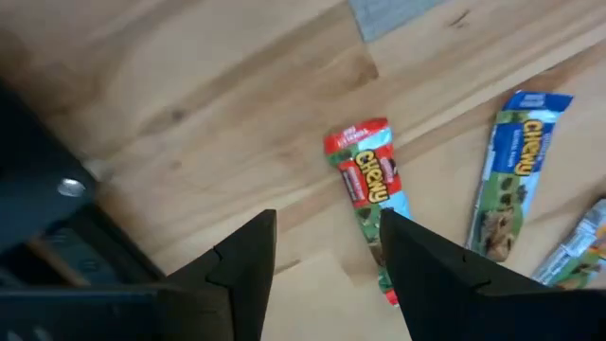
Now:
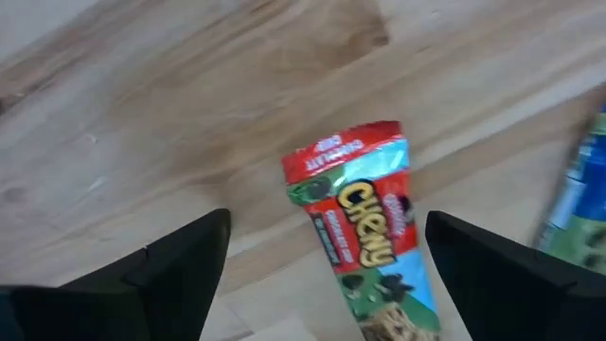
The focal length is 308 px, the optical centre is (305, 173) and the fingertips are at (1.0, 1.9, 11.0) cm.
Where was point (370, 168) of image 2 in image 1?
[372, 143]
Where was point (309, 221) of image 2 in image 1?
[339, 176]
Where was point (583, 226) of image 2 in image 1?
[498, 178]
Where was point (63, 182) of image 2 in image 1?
[204, 157]
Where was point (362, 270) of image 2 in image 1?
[370, 204]
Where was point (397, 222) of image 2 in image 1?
[388, 174]
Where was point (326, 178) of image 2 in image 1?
[348, 149]
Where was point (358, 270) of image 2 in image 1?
[367, 204]
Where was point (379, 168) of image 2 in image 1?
[377, 143]
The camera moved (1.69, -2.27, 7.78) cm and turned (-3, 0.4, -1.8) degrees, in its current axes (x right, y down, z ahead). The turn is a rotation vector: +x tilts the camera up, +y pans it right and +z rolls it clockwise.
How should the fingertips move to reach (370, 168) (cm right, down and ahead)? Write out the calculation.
In image 1: (372, 143)
Lens distortion: small
Corrected for the turn = (372, 143) rotated by (3, -0.4, 1.8) degrees = (371, 129)
Parallax in y = 129 - 168 = -39 px
Pixels from centre = 129 - 173 = -44 px
Depth = (focal length × move down - pixels from centre × move ahead) / parallax = (308 × (-2.27) - (-44) × 7.78) / (-39) = (-699.16 - (-342.32)) / (-39) = -356.84 / (-39) = 9.1 cm
Right of the camera = (x - centre x) × depth / focal length = (370 - 305) × 9.1 / 308 = 1.9 cm
Down from the camera = (y - centre y) × depth / focal length = (168 - 173) × 9.1 / 308 = -0.1 cm
Offset = (right, down, depth) - fingertips = (1.9, -0.1, 9.1) - (1.0, 1.9, 11.0) = (0.9, -2.0, -1.9) cm
Is that point where the fingertips would close? no
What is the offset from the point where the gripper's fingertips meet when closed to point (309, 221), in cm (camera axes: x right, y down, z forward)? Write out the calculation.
In image 1: (339, 176)
Lens distortion: small
Corrected for the turn = (339, 176) rotated by (3, -0.4, 1.8) degrees = (337, 161)
Parallax in y = 161 - 221 = -60 px
Pixels from centre = 161 - 173 = -12 px
Depth = (focal length × move down - pixels from centre × move ahead) / parallax = (308 × (-2.27) - (-12) × 7.78) / (-60) = (-699.16 - (-93.36)) / (-60) = -605.8 / (-60) = 10.1 cm
Right of the camera = (x - centre x) × depth / focal length = (309 - 305) × 10.1 / 308 = 0.1 cm
Down from the camera = (y - centre y) × depth / focal length = (221 - 173) × 10.1 / 308 = 1.6 cm
Offset = (right, down, depth) - fingertips = (0.1, 1.6, 10.1) - (1.0, 1.9, 11.0) = (-0.9, -0.3, -0.9) cm
Is that point where the fingertips would close? yes
